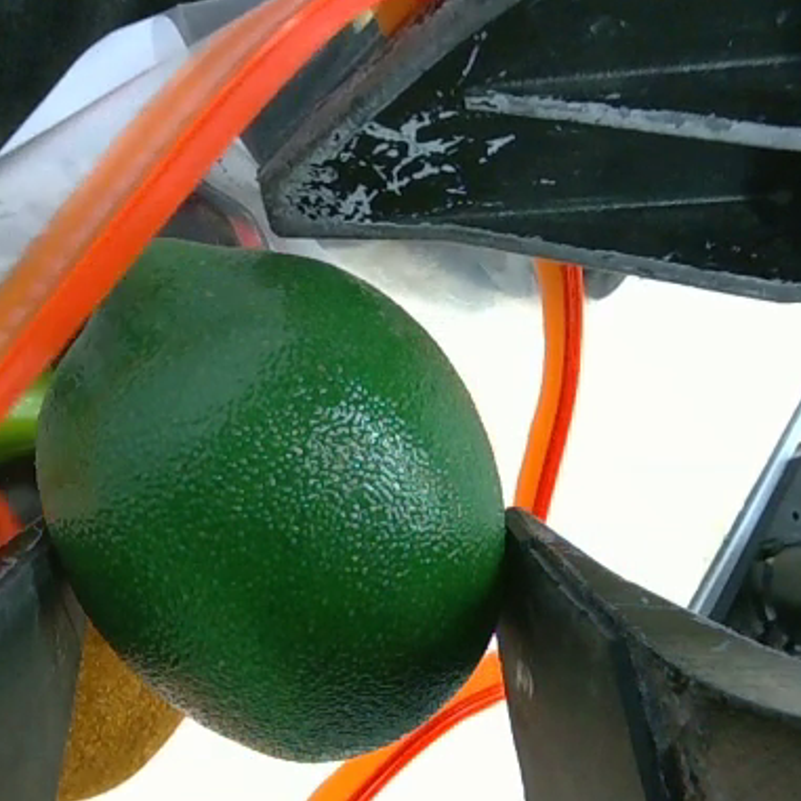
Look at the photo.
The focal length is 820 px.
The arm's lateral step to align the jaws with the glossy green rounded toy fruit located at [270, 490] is 0.3 centimeters left.
